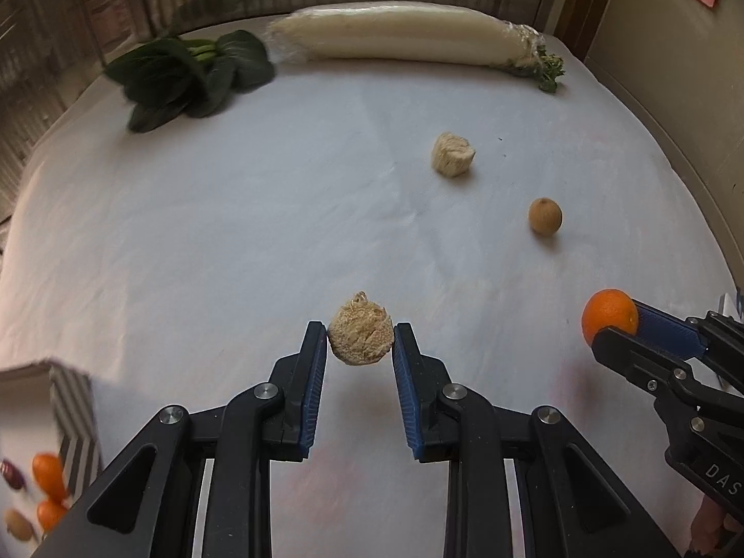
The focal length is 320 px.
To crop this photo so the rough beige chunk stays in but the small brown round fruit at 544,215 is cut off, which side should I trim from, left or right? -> Right.
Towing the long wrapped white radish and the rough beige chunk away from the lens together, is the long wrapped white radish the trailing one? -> No.
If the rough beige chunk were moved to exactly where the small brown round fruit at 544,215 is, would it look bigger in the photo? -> No.
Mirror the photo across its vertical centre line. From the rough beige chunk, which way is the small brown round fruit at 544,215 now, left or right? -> Left.
